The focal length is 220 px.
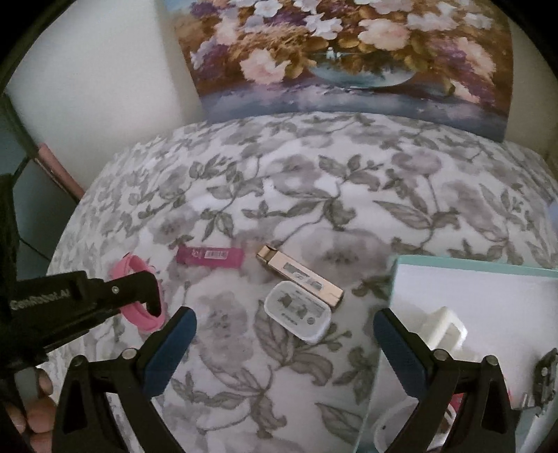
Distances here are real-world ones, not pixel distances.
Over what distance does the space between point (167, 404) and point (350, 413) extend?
0.170 metres

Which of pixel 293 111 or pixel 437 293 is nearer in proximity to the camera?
pixel 437 293

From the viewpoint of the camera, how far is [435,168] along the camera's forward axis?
7.99 inches

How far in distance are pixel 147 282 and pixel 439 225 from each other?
25.9 centimetres

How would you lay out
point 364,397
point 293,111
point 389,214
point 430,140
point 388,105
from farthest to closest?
1. point 293,111
2. point 388,105
3. point 430,140
4. point 389,214
5. point 364,397

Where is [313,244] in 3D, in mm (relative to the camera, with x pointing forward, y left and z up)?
(194, -28, 1)

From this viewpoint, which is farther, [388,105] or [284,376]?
[388,105]

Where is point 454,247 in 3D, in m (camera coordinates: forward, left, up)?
(0.156, -0.164, -0.001)

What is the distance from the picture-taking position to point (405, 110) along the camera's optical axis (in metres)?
0.254

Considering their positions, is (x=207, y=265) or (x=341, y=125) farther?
(x=341, y=125)

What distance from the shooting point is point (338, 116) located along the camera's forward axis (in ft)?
0.953

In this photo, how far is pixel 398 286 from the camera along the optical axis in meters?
0.154

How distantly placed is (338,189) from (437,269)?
13.0cm

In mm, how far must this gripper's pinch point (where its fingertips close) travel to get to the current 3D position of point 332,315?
55

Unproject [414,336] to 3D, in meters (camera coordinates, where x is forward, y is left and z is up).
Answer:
(0.074, -0.057, -0.039)

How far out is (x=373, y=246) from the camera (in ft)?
0.586

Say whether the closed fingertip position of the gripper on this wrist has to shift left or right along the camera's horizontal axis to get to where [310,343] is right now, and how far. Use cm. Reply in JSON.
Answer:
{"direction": "right", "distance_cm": 2.1}

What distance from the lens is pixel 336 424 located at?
11.8 cm

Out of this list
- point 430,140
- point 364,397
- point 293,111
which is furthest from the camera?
point 293,111

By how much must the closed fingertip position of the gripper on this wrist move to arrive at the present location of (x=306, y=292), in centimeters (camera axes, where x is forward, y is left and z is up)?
(0.7, -1.4, 0.6)

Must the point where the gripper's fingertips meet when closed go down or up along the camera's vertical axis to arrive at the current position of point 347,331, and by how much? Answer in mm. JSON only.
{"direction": "down", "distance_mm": 30}

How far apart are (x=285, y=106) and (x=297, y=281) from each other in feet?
1.032

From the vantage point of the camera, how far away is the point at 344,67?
0.234 m

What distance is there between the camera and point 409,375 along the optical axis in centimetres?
6.3

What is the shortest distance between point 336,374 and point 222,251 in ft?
0.492

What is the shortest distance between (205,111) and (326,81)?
25.0 centimetres

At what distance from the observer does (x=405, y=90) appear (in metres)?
0.227
